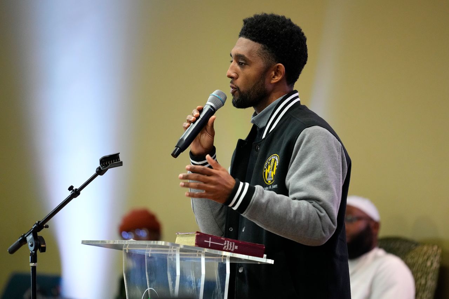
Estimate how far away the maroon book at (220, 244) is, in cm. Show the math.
Edge pixels: (176, 235), (264, 250)
Real span ≈ 22.7 cm
Span in the image = √((264 − 176)² + (250 − 235)²) = 89 px
Focal length ≈ 2390 px
Depth = focal length × real span ÷ span in the image = 2390 × 22.7 ÷ 89 = 609.6 cm
